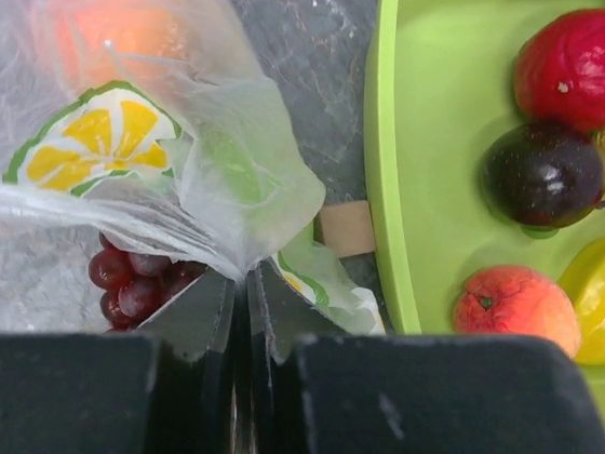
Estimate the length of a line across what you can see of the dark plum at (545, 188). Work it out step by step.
Real size: about 6.2 cm
Edges: (545, 122), (545, 228)
Size in the image = 228 - 122 = 106 px
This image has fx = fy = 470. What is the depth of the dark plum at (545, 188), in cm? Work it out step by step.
Distance = focal length * real size / size in the image = 470 * 6.2 / 106 = 27.5 cm
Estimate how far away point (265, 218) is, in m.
0.135
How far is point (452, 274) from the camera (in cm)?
30.7
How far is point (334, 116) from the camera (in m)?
0.303
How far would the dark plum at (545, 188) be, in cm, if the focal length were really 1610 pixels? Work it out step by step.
Distance = focal length * real size / size in the image = 1610 * 6.2 / 106 = 94.2 cm
